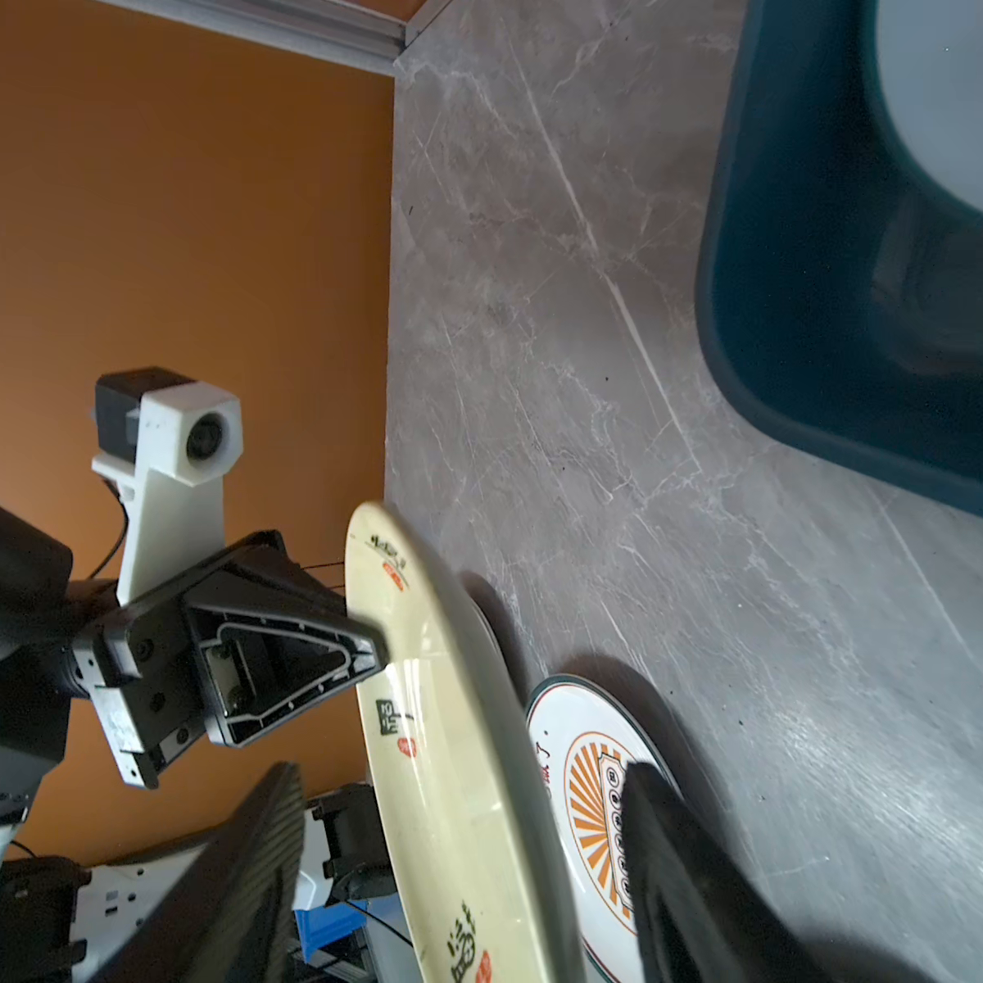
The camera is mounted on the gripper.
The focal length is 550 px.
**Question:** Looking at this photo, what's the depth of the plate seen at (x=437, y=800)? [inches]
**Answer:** 7.5in.

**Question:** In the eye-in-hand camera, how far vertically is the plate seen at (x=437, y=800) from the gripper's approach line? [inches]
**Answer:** Down: 3.6in.

